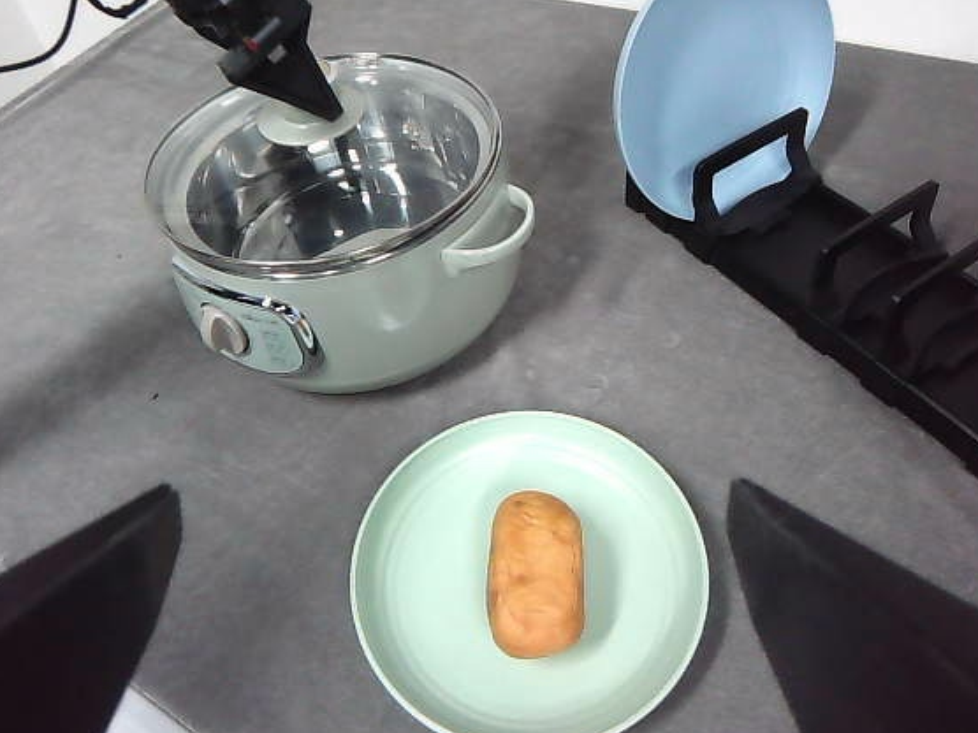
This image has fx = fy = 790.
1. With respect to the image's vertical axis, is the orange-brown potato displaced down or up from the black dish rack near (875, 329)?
down
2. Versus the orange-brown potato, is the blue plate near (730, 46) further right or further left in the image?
right
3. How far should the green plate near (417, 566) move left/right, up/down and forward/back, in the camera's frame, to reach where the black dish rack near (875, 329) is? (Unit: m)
0.301 to the right, then 0.140 up, then 0.059 forward
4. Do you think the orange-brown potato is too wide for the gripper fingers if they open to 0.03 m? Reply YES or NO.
YES
